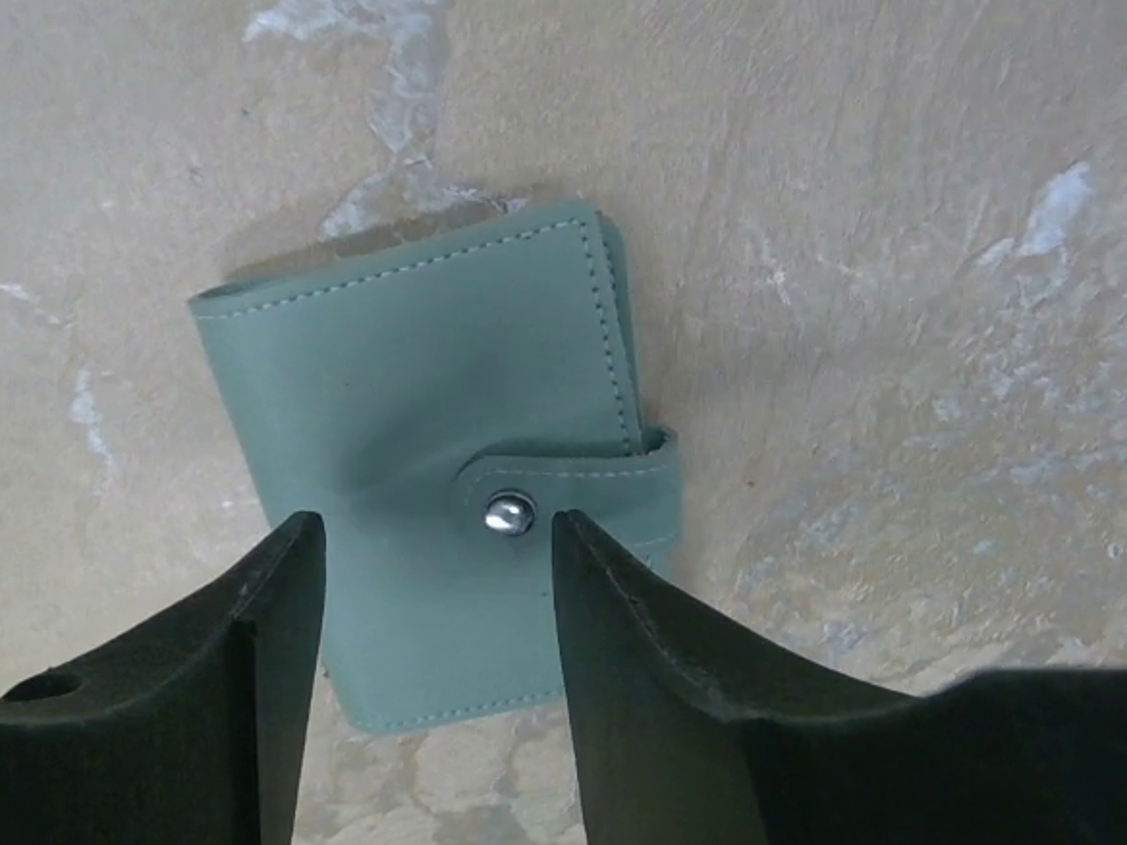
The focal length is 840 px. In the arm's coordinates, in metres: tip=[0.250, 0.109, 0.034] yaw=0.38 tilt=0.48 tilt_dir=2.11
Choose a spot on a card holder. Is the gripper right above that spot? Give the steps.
Card holder: at (431, 400)
Spot straight below the gripper: (443, 492)
Offset right in the picture ≈ -0.002 m
Offset up in the picture ≈ 0.019 m
Picture right, in the arm's axes = (cos(yaw), sin(yaw)) = (cos(0.38), sin(0.38)) = (0.929, 0.371)
Picture up, in the arm's axes = (-sin(yaw), cos(yaw)) = (-0.371, 0.929)
Move = offset right × picture right + offset up × picture up = -0.002 × (0.929, 0.371) + 0.019 × (-0.371, 0.929) = (-0.009, 0.017) m
Goal = tip + move = (0.250, 0.109) + (-0.009, 0.017) = (0.241, 0.126) m
Distance to move = √((-0.009)² + 0.017²) = 0.019 m
Lined up (within 0.02 m)? 0.019 < 0.02, so yes
